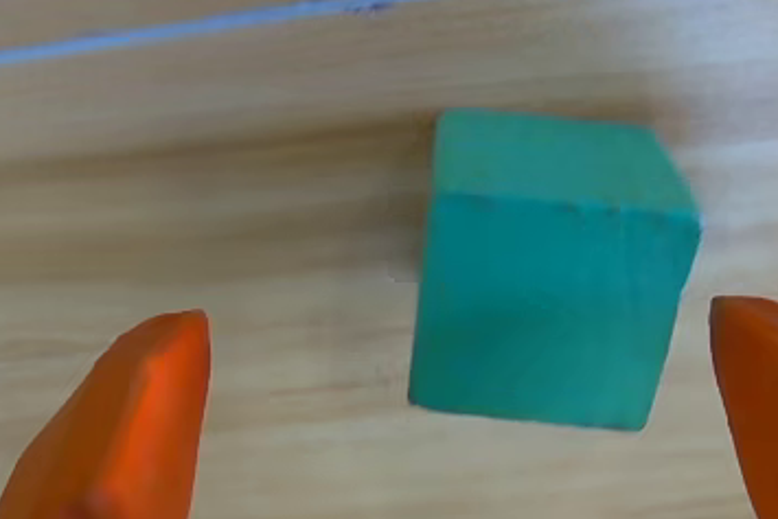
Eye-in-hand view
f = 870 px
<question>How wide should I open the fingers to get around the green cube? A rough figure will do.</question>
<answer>Approximately 4 cm.</answer>
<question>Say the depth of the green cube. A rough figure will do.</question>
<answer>Approximately 13 cm.</answer>
